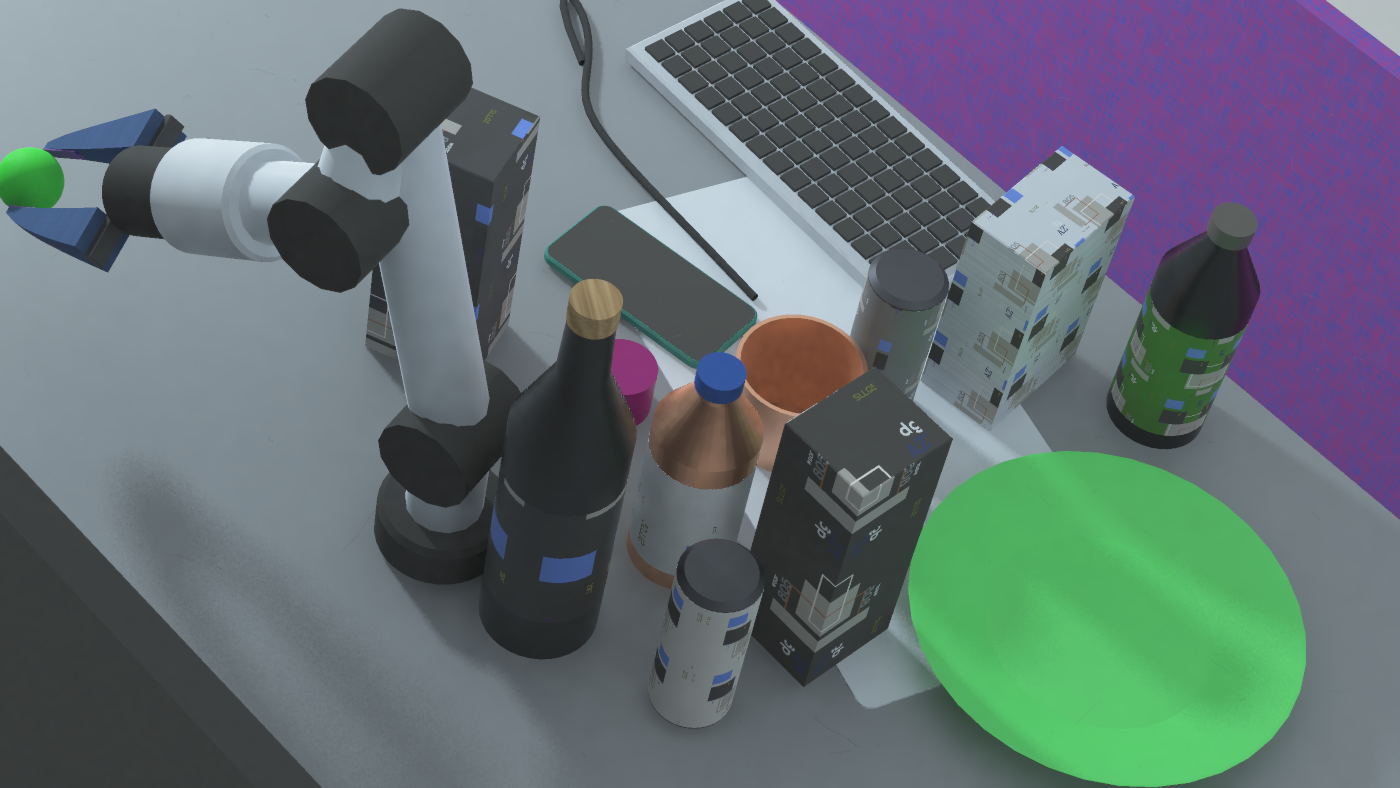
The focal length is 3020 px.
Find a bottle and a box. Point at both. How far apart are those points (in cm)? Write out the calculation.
Bottle: pixel (1187, 333), depth ≈ 197.5 cm
Box: pixel (1025, 287), depth ≈ 194.5 cm
Difference across the image ≈ 11.3 cm
Depth difference = 197.5 − 194.5 = 3.0 cm
Distance = √(difference across the image² + depth difference²) = √(11.3² + 3.0²) = 11.7 cm
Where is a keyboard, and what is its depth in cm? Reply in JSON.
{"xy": [812, 134], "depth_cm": 218.0}
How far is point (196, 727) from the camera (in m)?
1.186
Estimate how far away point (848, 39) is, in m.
2.627
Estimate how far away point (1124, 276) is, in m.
2.508
